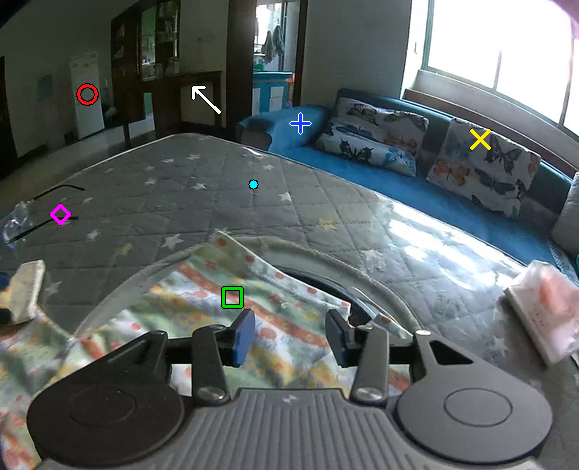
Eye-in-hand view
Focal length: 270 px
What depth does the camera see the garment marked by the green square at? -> Around 24.2 cm.
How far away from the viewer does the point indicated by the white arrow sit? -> 242.2 cm, roughly.
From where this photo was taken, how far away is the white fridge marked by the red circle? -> The depth is 272.7 cm.
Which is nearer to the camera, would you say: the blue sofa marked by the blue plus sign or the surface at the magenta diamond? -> It looks like the surface at the magenta diamond is nearer.
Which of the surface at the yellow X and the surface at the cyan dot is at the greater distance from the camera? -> I think the surface at the yellow X.
